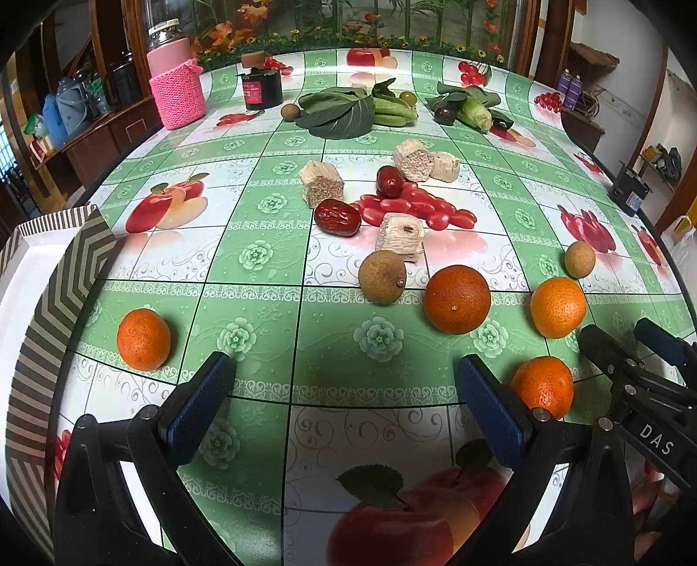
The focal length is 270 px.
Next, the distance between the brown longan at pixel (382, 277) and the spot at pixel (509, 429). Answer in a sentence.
My estimate is 0.081 m.
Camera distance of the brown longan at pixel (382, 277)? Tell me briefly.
About 0.119 m from the camera.
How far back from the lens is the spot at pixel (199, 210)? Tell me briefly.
About 0.177 m from the camera.
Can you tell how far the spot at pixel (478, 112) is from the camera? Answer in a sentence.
I'd say 0.258 m.
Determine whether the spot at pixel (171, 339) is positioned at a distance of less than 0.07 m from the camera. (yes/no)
No.
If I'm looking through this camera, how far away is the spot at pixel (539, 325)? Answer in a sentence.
Its depth is about 0.113 m.
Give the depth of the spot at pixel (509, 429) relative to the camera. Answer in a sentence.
The camera is 0.061 m from the spot at pixel (509, 429).
